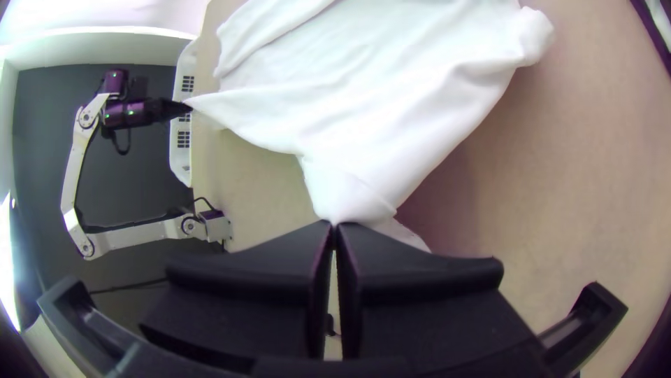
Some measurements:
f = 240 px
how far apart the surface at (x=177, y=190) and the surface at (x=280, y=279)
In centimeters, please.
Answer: The surface at (x=177, y=190) and the surface at (x=280, y=279) are 176.3 cm apart.
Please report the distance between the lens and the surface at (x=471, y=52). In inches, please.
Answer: The surface at (x=471, y=52) lies at roughly 6.6 in from the camera.
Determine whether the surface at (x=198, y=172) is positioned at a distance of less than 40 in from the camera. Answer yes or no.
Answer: yes
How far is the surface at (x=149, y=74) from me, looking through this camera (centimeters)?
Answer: Looking through the camera, the surface at (x=149, y=74) is about 118.2 cm away.
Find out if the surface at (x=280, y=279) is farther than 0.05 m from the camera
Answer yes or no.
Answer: no
